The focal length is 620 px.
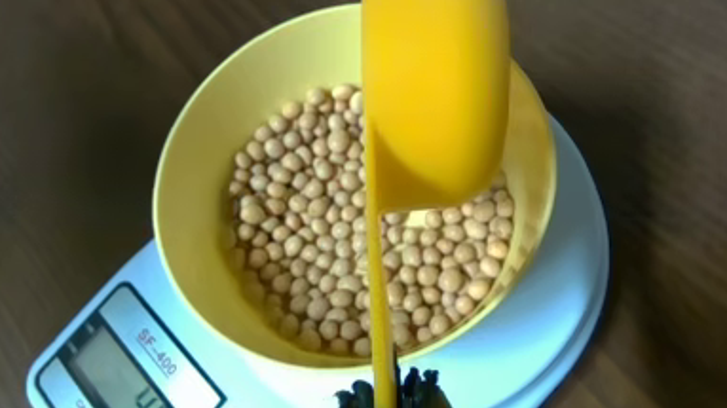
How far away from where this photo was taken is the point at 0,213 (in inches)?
11.80

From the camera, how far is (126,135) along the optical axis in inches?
12.00

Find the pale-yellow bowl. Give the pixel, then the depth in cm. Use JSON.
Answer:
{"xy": [196, 169], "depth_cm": 20.1}

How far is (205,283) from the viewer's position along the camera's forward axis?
0.185m

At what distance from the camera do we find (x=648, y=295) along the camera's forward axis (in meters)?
0.229

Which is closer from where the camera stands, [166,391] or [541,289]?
[541,289]

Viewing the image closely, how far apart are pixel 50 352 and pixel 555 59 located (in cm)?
24.9

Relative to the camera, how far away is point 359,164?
0.713 feet

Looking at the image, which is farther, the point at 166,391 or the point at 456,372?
the point at 166,391

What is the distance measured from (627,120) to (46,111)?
0.925 feet

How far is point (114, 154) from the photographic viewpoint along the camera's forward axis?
0.988 ft

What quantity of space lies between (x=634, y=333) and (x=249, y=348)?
0.144 meters

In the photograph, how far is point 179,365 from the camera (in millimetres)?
230

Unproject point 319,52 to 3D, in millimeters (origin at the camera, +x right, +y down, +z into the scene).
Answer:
(-15, -52, 212)

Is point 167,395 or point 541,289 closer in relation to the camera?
point 541,289

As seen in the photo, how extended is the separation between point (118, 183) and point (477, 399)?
0.196 m

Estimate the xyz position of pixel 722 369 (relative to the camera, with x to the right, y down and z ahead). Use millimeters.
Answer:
(128, 59, 215)

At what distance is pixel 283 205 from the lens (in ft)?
0.689

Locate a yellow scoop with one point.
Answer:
[435, 55]
